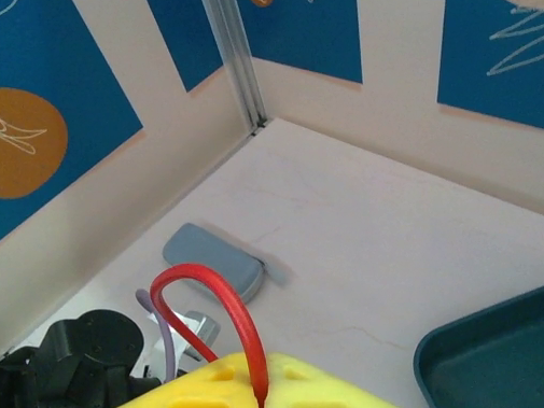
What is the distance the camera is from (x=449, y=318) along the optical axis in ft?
1.742

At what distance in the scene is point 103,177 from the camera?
0.722m

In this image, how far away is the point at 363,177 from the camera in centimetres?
72.6

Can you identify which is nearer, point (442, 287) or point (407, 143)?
point (442, 287)

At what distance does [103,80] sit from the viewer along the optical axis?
26.08 inches

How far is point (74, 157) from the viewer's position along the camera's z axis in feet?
2.202

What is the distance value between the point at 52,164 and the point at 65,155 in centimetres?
2.4

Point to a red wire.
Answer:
[225, 295]

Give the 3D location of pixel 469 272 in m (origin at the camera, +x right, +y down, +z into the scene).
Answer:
(0.261, 0.092, 0.566)

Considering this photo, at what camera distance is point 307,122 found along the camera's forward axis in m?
0.844

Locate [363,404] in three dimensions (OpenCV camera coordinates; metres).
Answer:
(0.015, 0.033, 0.068)

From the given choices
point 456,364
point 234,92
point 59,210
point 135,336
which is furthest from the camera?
point 234,92

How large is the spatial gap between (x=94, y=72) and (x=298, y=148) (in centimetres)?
37.6

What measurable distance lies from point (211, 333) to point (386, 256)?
30.1cm

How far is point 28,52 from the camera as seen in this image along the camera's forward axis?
568 millimetres

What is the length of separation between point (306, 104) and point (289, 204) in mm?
211

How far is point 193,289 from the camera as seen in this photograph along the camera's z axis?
64.0 centimetres

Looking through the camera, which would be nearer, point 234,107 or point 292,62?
point 292,62
